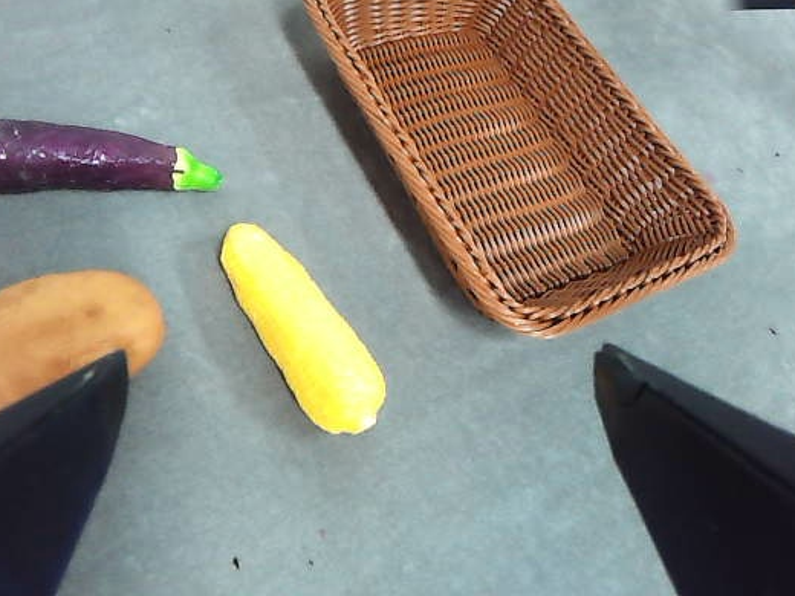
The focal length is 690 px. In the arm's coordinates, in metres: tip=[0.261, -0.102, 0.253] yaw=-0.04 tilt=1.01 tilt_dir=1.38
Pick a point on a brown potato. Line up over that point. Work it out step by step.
Brown potato: pixel (43, 327)
Spot straight below the gripper: (245, 591)
Error right in the picture: about -0.104 m
Error up in the picture: about 0.091 m
Picture right, in the arm's axes = (cos(yaw), sin(yaw)) = (cos(-0.04), sin(-0.04)) = (0.999, -0.040)
Picture up, in the arm's axes = (-sin(yaw), cos(yaw)) = (0.040, 0.999)
Move = error right * picture right + error up * picture up = -0.104 * (0.999, -0.040) + 0.091 * (0.040, 0.999) = (-0.100, 0.095) m
Target = tip + move = (0.261, -0.102) + (-0.100, 0.095) = (0.161, -0.007) m
Distance to move = sqrt((-0.100)^2 + 0.095^2) = 0.138 m
Lined up before moving (within 0.02 m)? 0.138 >= 0.02, so no
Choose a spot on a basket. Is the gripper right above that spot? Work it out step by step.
Basket: pixel (563, 210)
Spot straight below the gripper: (245, 591)
Error right in the picture: about 0.197 m
Error up in the picture: about 0.243 m
Picture right, in the arm's axes = (cos(yaw), sin(yaw)) = (cos(-0.04), sin(-0.04)) = (0.999, -0.040)
Picture up, in the arm's axes = (-sin(yaw), cos(yaw)) = (0.040, 0.999)
Move = error right * picture right + error up * picture up = 0.197 * (0.999, -0.040) + 0.243 * (0.040, 0.999) = (0.207, 0.235) m
Target = tip + move = (0.261, -0.102) + (0.207, 0.235) = (0.468, 0.133) m
Distance to move = sqrt(0.207^2 + 0.235^2) = 0.313 m
Lined up (within 0.02 m)? 0.313 >= 0.02, so no
